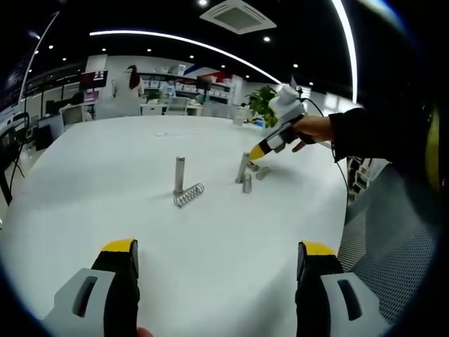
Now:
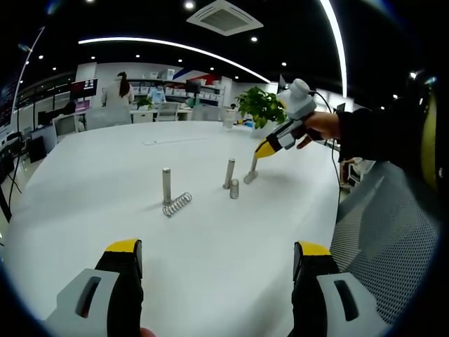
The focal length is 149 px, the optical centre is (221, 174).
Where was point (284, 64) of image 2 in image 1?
[296, 65]
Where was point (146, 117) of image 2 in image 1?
[155, 111]
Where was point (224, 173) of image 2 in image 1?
[237, 166]
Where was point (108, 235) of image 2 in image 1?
[114, 222]
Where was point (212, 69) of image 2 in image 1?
[223, 66]
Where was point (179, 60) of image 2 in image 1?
[191, 56]
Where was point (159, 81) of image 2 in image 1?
[170, 75]
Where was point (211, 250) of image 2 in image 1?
[223, 242]
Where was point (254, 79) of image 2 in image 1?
[265, 79]
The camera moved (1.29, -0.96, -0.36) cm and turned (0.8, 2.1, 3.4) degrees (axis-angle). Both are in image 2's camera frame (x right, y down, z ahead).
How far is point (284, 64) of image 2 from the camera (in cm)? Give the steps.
Same point in image 1: (296, 65)
Lens distortion: too large to triangulate
Depth by eye: about 345.1 cm
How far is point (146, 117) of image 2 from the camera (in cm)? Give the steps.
Same point in image 1: (155, 111)
Lens distortion: too large to triangulate
Depth by eye: about 248.1 cm
